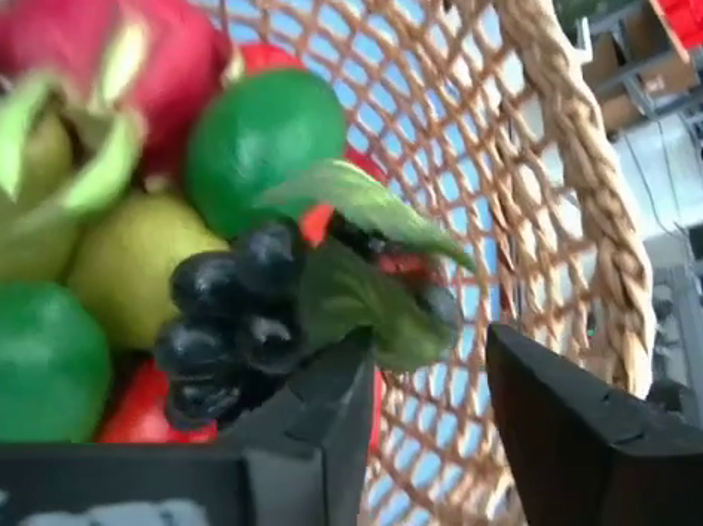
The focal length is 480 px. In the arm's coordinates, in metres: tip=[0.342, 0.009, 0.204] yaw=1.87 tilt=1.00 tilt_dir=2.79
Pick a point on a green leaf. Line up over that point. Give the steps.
Green leaf: at (357, 294)
Going straight down, the gripper lands at: (428, 342)
Error right in the image ≈ -0.015 m
Error up in the image ≈ 0.009 m
Image right, in the arm's axes = (cos(yaw), sin(yaw)) = (cos(1.87), sin(1.87)) = (-0.295, 0.956)
Image up, in the arm's axes = (-sin(yaw), cos(yaw)) = (-0.956, -0.295)
Move = error right × image right + error up × image up = -0.015 × (-0.295, 0.956) + 0.009 × (-0.956, -0.295) = (-0.004, -0.017) m
Target = tip + move = (0.342, 0.009) + (-0.004, -0.017) = (0.338, -0.008) m
Distance to move = √((-0.004)² + (-0.017)²) = 0.017 m
Lined up before the move (within 0.02 m)? 0.017 < 0.02, so yes
